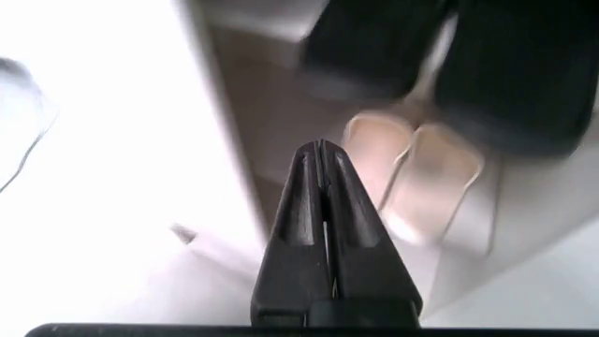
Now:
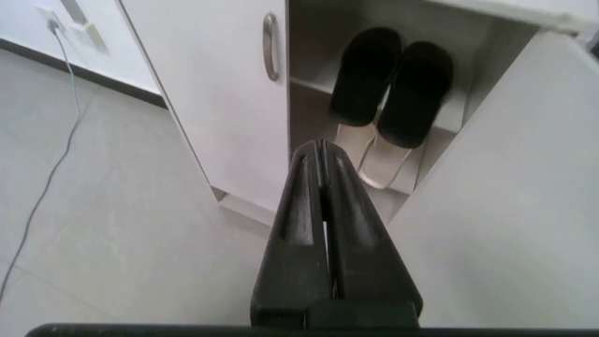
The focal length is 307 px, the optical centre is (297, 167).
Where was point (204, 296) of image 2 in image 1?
out of view
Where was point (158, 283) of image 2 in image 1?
out of view
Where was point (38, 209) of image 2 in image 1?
out of view
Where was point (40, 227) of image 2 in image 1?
out of view
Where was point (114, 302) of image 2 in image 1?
out of view
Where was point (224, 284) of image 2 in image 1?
out of view
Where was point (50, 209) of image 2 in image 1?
out of view
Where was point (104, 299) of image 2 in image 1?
out of view
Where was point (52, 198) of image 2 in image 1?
out of view
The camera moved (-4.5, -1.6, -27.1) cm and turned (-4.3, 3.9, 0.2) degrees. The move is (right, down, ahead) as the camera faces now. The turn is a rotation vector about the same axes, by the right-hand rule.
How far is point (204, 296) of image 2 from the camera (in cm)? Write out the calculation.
Same point in image 1: out of view, so can't triangulate
Depth ≈ 100.4 cm
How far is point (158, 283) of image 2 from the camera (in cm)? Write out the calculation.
Same point in image 1: out of view, so can't triangulate
Depth ≈ 101.9 cm
